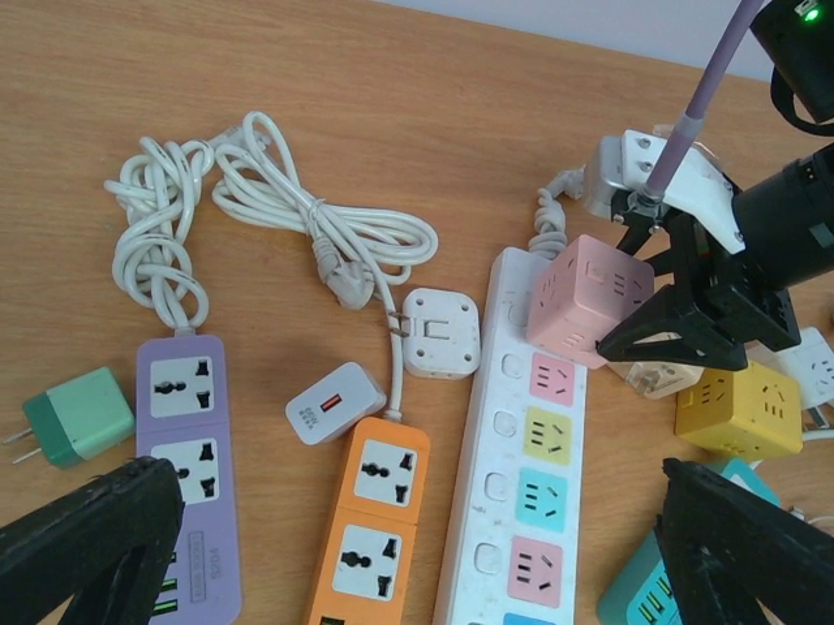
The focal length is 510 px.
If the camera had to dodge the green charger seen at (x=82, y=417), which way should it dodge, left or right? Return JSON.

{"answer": "right"}

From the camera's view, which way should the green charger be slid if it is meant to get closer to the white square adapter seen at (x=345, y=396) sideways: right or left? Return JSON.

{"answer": "right"}

